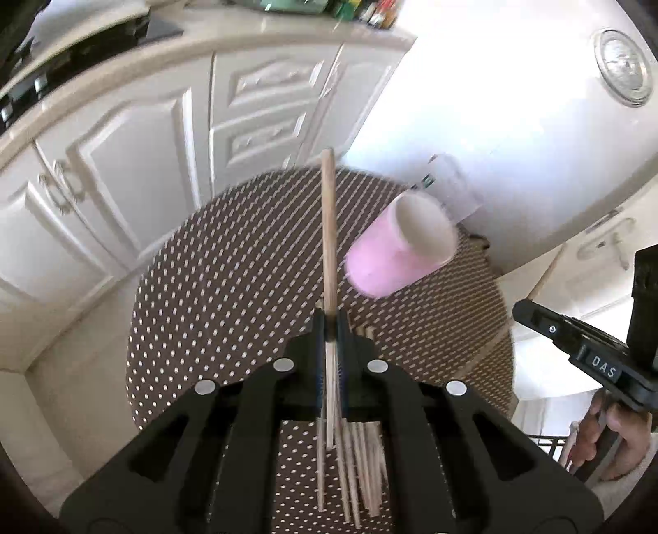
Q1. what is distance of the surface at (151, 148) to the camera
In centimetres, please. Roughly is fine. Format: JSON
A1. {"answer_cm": 44}

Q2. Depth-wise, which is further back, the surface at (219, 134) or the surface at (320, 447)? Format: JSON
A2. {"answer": "surface at (219, 134)"}

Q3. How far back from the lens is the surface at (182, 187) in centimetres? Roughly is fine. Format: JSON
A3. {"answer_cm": 64}

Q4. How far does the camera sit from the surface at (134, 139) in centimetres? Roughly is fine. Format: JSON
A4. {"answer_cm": 38}

